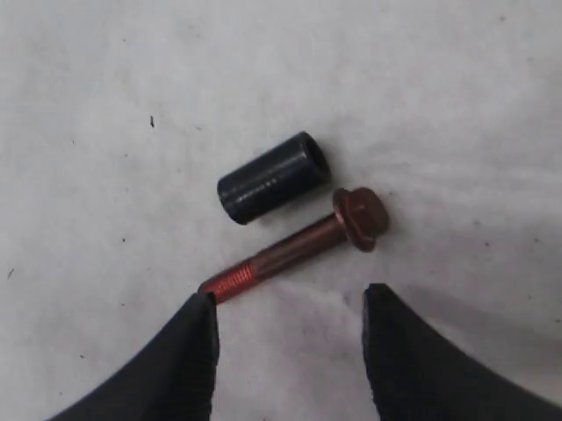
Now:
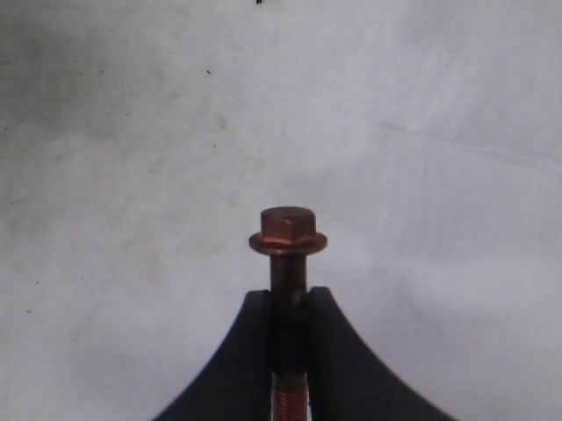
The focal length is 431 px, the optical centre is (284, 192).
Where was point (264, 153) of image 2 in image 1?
out of view
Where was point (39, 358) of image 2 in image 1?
out of view
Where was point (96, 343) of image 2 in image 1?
out of view
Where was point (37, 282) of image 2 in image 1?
out of view
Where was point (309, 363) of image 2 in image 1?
on the gripper
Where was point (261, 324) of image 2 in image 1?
on the gripper
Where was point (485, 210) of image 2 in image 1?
out of view
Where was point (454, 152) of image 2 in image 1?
out of view
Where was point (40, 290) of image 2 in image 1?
out of view
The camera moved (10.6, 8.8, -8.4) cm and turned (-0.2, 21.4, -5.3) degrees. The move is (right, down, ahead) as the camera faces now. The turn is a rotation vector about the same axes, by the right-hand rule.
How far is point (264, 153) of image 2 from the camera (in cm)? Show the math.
In image 1: out of view, so can't triangulate
Depth ~ 22.0 cm
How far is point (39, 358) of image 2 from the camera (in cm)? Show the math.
In image 1: out of view, so can't triangulate
Depth ~ 22.8 cm
